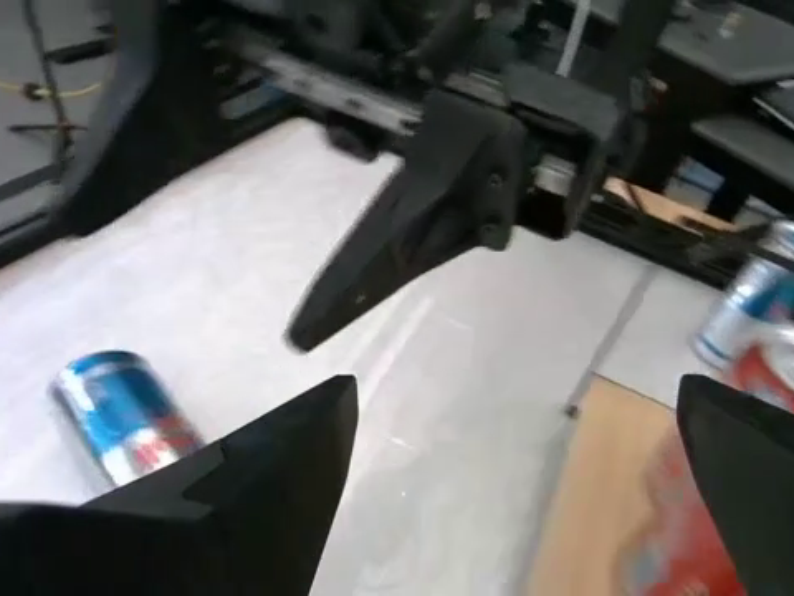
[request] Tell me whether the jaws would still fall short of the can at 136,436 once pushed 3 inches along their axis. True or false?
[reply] True
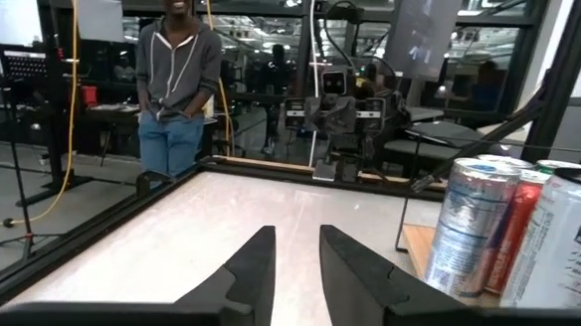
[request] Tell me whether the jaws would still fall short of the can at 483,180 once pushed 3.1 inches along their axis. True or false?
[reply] True
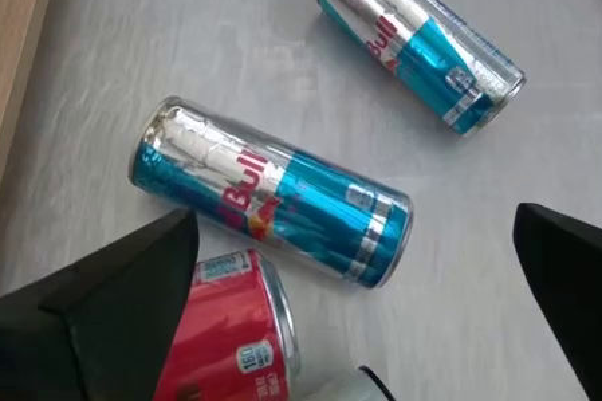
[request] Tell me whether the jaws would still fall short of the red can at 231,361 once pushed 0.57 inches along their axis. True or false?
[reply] True
